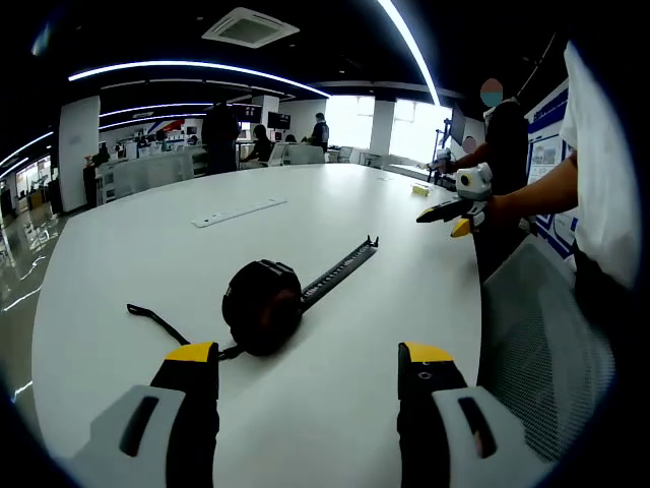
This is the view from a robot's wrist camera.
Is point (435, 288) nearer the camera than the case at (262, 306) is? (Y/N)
N.
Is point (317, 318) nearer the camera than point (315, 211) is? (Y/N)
Y.
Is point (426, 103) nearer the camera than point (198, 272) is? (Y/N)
N.
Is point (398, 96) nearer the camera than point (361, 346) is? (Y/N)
N.
